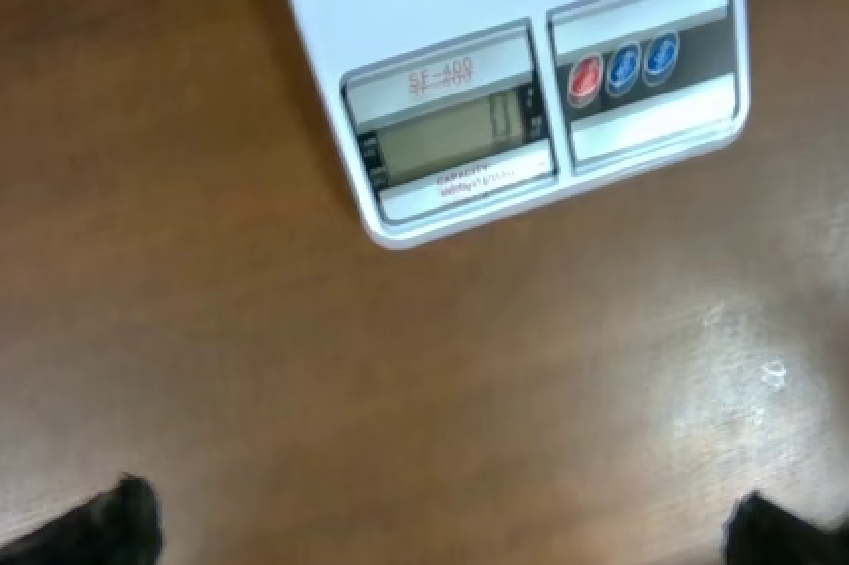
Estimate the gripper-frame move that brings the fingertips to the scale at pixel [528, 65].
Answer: Right 2.6 centimeters, up 4.8 centimeters, forward 16.3 centimeters.
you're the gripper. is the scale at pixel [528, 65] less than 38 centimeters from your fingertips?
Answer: Yep.
